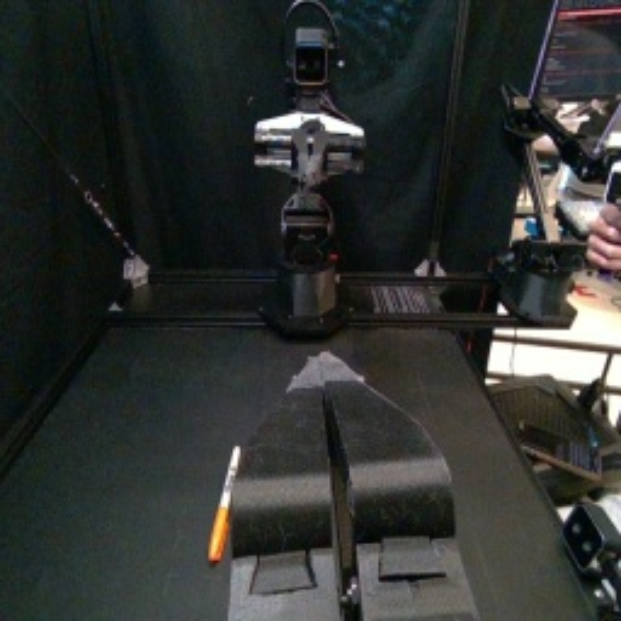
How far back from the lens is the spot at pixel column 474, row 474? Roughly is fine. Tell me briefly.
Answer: 0.52 metres.
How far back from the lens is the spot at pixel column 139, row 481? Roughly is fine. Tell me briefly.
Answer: 0.50 metres.
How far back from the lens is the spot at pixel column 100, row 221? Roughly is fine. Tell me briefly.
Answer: 0.86 metres.
